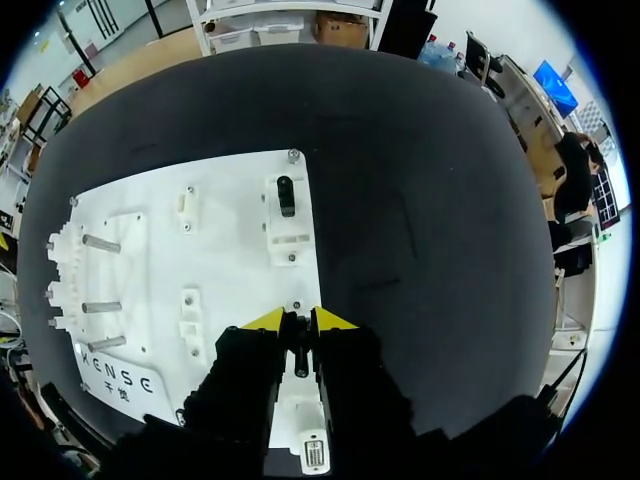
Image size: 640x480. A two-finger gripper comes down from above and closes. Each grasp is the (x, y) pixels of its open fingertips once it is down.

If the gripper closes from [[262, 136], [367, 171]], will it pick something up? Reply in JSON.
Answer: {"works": false, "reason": "misses"}

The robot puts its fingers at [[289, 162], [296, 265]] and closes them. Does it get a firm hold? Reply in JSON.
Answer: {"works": true}

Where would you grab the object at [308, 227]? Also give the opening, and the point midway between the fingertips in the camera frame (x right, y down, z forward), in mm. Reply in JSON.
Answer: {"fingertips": [[247, 217], [329, 209]], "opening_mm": 52, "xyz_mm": [-12, -13, 131]}

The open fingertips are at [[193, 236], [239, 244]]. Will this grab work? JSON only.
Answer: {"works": false, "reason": "misses"}

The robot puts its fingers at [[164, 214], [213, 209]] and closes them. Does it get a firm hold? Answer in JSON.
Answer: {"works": true}

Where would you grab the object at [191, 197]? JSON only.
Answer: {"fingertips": [[173, 203], [207, 205]]}

